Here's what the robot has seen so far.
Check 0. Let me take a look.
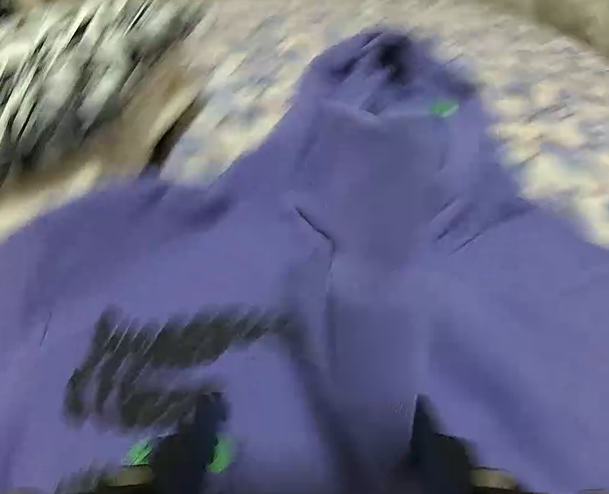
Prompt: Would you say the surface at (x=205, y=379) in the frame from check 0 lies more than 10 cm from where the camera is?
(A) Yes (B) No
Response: A

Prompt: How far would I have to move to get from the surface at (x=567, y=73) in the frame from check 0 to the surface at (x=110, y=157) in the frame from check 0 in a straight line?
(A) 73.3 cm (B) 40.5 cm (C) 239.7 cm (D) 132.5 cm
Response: A

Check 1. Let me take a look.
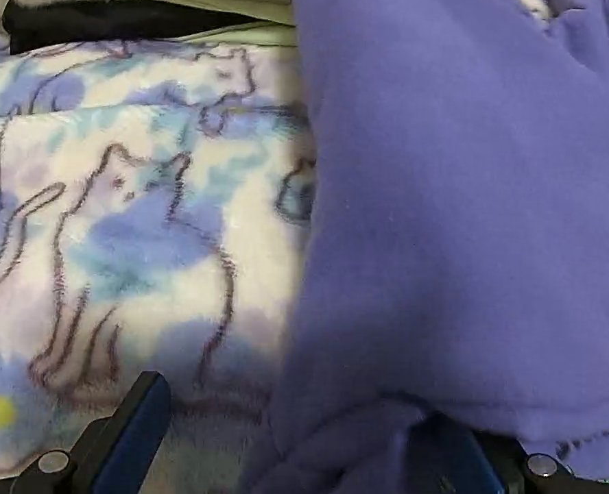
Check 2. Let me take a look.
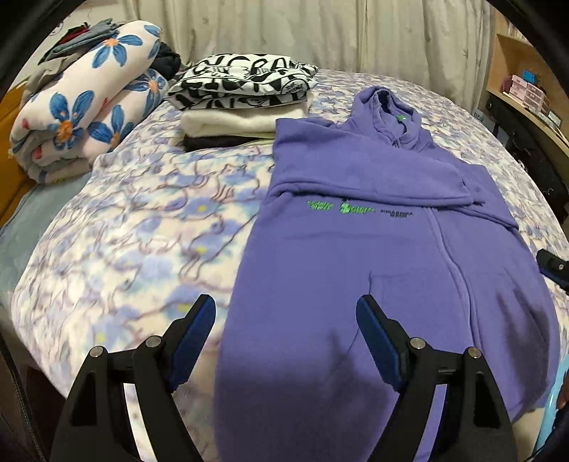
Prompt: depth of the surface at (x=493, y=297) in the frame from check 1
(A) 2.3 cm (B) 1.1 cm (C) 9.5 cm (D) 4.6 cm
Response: C

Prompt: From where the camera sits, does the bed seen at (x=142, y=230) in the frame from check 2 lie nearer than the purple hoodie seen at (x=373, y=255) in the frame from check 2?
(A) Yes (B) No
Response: B

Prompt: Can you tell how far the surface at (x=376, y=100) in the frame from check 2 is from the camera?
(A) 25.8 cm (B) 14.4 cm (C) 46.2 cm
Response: C

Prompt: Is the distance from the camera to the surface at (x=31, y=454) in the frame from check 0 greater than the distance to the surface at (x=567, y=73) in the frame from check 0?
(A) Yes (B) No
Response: B

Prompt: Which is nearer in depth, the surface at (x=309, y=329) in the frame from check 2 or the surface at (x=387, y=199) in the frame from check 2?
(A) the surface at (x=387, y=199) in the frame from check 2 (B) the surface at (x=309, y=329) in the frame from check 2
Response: B

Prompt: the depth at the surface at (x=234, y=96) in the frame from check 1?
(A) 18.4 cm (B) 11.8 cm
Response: A

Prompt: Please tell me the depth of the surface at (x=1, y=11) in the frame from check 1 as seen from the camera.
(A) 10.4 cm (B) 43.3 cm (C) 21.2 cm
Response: C

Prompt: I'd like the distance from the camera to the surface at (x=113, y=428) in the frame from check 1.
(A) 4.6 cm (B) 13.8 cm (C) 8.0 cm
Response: C

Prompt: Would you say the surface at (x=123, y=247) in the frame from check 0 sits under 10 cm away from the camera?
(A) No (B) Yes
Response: A

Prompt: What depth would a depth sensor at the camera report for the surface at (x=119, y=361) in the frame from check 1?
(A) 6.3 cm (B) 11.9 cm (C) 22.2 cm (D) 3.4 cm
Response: B

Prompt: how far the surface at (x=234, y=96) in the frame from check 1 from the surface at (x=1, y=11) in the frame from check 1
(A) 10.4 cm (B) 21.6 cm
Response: B

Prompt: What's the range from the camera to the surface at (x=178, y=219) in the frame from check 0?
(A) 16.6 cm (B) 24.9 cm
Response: B

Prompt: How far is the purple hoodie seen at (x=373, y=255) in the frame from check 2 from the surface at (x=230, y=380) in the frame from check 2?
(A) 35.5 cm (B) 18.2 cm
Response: B

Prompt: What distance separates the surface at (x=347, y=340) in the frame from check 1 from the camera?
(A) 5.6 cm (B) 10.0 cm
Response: B

